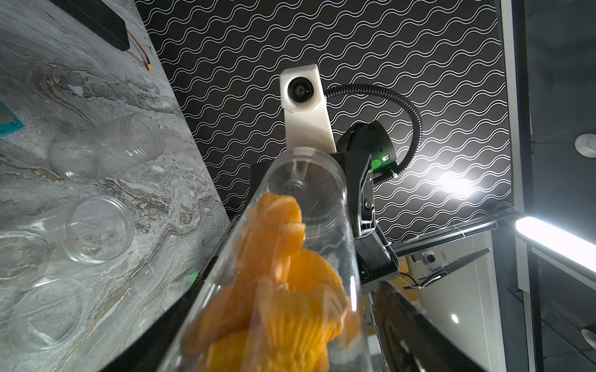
(1) Check which of the surface at column 95, row 105 and the surface at column 395, row 126 is farther from the camera.
Solution: surface at column 395, row 126
(2) farther from camera: the surface at column 173, row 236 than the surface at column 440, row 248?
Solution: no
(3) how far apart the surface at column 431, row 184 and the surface at column 307, row 25
Measure in centimetres. Digits only.
Solution: 60.1
(4) What distance is the surface at column 431, row 184 from the camera at? Measure in centimetres. Digits only.
Solution: 67.9
(5) At what distance from the camera does the surface at column 424, row 220 appear? Measure in centimetres. Digits only.
Solution: 71.0
